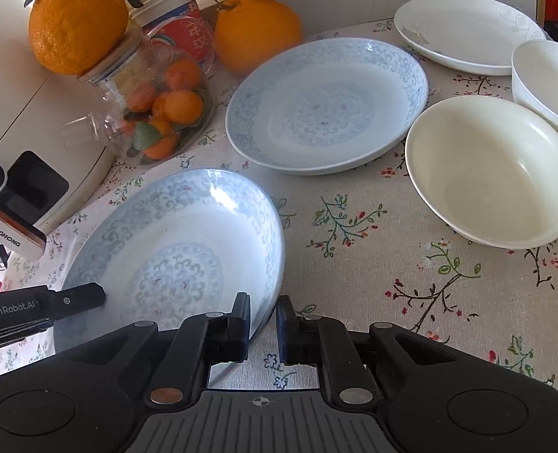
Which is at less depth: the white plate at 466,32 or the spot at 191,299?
The spot at 191,299, by the look of it.
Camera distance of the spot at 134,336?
Maybe 0.078 meters.
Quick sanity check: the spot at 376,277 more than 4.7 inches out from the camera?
Yep.
